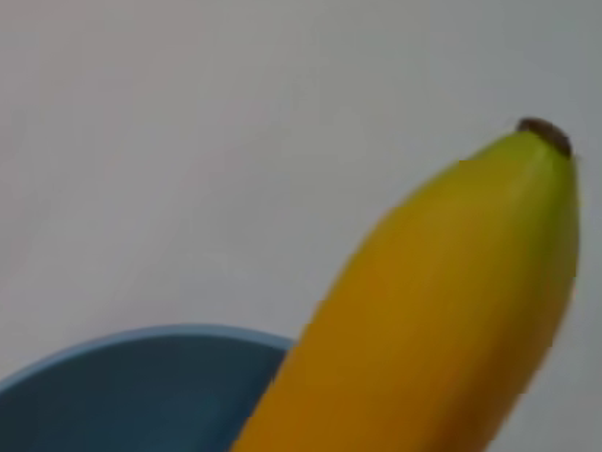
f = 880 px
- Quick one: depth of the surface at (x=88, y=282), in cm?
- 34.2 cm
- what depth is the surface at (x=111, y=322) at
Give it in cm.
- 32.8 cm
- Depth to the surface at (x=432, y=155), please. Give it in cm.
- 35.2 cm
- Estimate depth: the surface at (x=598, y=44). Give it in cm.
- 37.4 cm
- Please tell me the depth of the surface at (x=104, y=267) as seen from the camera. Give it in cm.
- 34.6 cm
